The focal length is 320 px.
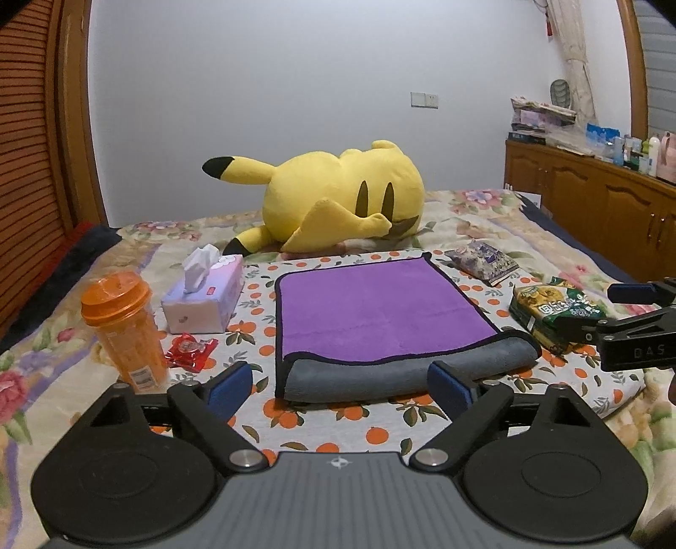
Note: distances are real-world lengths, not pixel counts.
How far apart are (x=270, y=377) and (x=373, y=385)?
0.119m

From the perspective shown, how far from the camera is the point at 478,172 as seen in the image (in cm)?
178.1

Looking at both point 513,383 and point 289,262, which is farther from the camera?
point 289,262

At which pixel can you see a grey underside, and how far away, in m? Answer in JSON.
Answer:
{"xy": [380, 378], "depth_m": 0.310}

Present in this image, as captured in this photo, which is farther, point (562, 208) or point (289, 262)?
point (562, 208)

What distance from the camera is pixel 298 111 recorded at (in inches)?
58.36

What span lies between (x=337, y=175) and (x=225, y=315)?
16.58 inches

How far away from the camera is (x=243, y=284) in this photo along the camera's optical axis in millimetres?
532

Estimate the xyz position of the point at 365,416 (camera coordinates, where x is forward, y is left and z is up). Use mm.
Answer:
(292, -24, -121)

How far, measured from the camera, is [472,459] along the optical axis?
2.24 inches

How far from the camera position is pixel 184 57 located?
1.197m

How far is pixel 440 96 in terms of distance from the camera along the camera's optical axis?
4.987 feet

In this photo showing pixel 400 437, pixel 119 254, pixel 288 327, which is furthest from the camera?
pixel 119 254

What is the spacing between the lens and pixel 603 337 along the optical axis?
0.139m

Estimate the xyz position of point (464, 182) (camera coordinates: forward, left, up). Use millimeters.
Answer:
(1804, -785, 700)

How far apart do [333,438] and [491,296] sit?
0.355 metres

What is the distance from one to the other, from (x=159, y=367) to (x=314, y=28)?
1782 mm

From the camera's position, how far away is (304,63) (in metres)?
1.348
